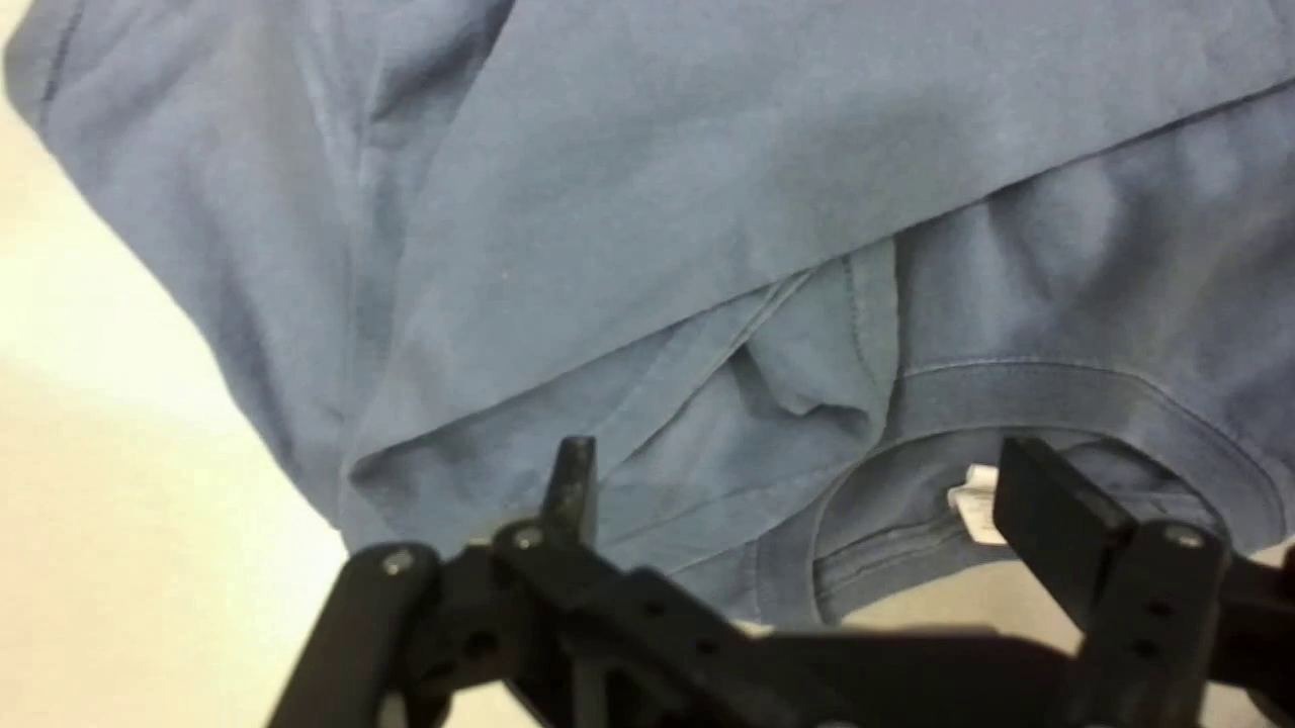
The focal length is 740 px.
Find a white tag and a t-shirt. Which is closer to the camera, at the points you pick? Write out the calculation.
White tag: pixel (974, 511), depth ≈ 24.2 cm
T-shirt: pixel (658, 182), depth ≈ 20.6 cm
Comparison: 20.6 < 24.2
Closer to the camera: t-shirt
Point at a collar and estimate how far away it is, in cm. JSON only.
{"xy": [1042, 388], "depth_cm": 24.3}
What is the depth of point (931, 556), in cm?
25.6
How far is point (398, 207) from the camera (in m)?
0.24
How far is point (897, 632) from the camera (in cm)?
9.7
